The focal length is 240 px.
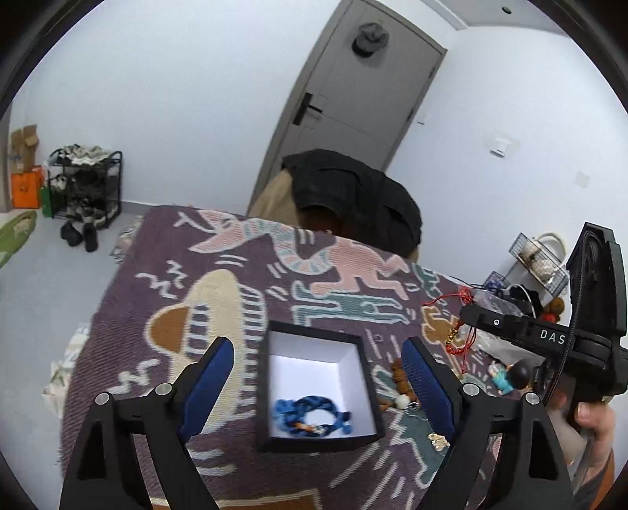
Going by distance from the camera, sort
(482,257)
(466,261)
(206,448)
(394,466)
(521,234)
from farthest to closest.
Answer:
1. (466,261)
2. (482,257)
3. (521,234)
4. (394,466)
5. (206,448)

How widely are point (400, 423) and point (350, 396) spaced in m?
0.09

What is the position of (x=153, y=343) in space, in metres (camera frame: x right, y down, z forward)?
(-0.169, 0.074, 0.203)

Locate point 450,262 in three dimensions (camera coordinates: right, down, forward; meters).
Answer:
(0.695, -0.053, 1.115)

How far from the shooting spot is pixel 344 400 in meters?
0.24

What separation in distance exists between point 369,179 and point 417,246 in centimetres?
26.4

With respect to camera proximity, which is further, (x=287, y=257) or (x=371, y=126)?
(x=371, y=126)

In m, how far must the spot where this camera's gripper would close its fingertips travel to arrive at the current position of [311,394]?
0.14

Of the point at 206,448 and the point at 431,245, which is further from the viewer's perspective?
the point at 431,245

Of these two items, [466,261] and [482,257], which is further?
[466,261]

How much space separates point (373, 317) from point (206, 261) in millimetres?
279

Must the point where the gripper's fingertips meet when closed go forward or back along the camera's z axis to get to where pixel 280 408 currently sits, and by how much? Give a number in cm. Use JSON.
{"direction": "forward", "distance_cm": 6.8}

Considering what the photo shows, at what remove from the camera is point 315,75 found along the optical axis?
44.98 inches

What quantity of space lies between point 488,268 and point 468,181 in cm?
48.6

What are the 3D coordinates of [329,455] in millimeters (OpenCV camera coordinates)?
(13, 179, 188)

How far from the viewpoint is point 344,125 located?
142.3cm

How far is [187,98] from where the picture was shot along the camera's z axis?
3.404 feet

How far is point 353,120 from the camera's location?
4.616ft

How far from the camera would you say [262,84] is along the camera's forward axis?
1.12 m

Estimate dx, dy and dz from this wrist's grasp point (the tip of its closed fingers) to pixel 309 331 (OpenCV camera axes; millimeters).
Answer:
(-7, 26, 115)

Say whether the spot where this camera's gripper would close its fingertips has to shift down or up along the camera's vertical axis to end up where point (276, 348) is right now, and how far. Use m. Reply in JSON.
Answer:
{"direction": "down", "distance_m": 0.048}

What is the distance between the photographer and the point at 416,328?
41.3 cm

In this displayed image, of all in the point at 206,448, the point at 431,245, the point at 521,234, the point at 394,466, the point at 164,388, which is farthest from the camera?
the point at 431,245

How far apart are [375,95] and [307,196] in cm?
132.7

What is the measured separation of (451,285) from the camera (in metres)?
0.62

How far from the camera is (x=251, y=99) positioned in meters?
1.17

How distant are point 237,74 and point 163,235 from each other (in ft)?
4.49
